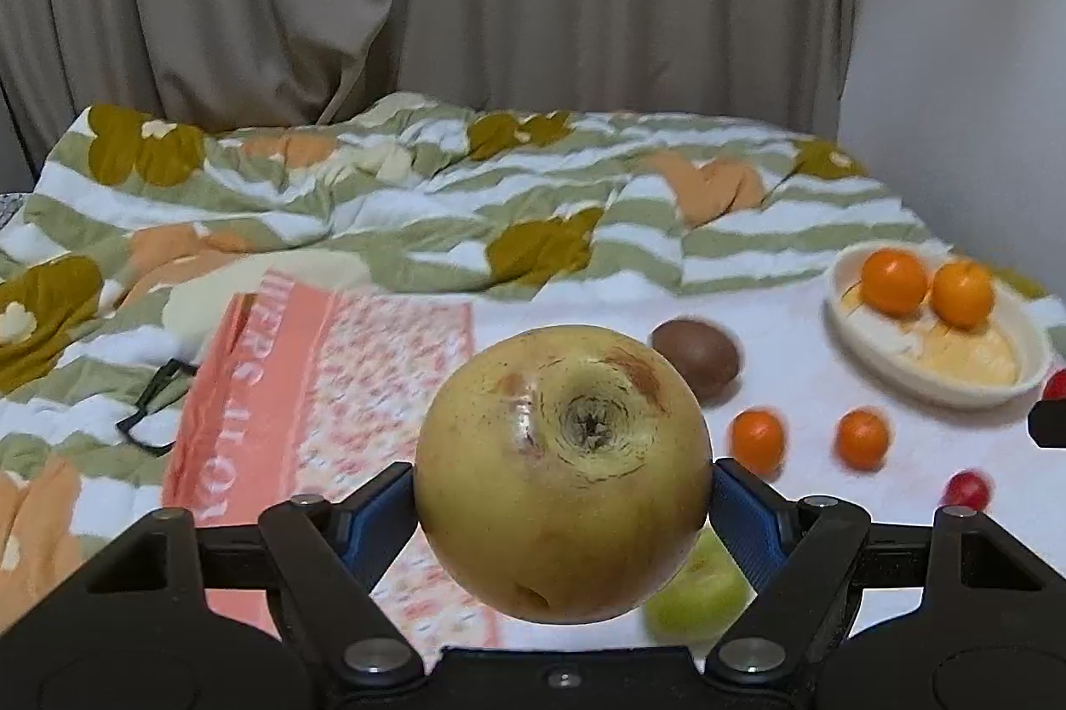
The large yellow-green apple at x=562, y=473 is approximately 62 mm in width.
The green apple at x=694, y=608 has a depth from the camera of 241 mm.
